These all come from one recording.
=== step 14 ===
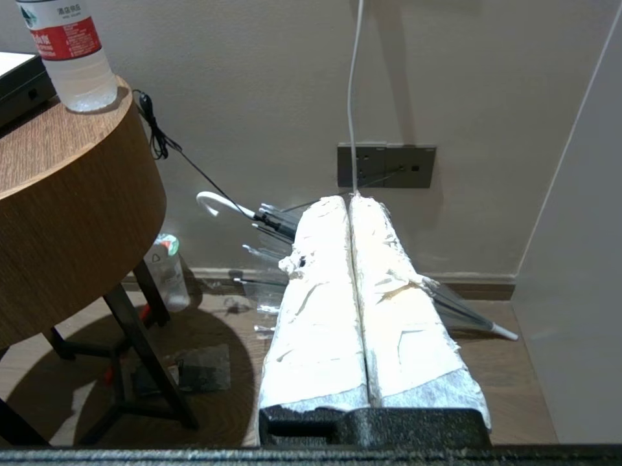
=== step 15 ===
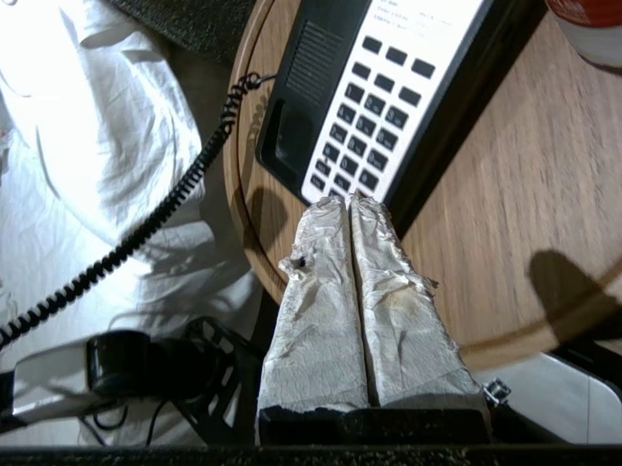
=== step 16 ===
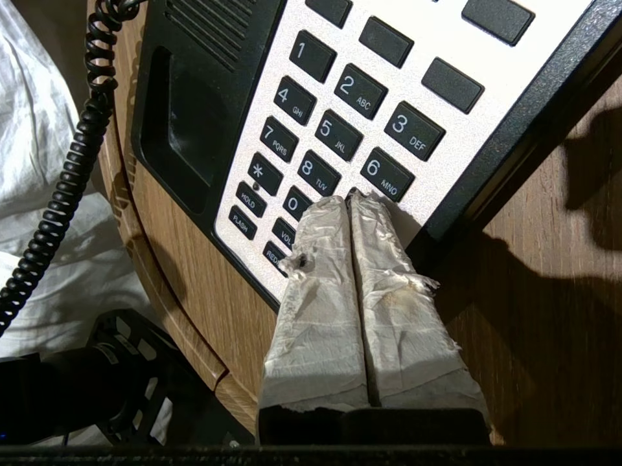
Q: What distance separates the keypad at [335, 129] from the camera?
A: Around 12.6 cm.
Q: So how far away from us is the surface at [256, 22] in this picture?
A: Around 13.5 cm.
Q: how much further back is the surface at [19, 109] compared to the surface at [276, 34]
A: Around 23.7 cm.
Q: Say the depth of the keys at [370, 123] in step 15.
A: Around 27.2 cm.
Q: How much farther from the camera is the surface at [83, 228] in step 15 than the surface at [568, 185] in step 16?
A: 56.6 cm.
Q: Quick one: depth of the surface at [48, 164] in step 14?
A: Around 40.1 cm.
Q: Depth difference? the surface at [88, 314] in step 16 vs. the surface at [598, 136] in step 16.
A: Around 38.9 cm.
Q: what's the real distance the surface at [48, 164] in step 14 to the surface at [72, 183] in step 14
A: Around 3.2 cm.
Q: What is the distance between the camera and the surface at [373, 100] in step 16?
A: Around 11.5 cm.
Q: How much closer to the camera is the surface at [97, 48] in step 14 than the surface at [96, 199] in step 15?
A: 9.9 cm.
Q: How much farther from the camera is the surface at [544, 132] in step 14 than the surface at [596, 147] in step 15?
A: 47.9 cm.
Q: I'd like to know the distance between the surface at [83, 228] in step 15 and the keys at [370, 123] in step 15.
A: Around 59.9 cm.
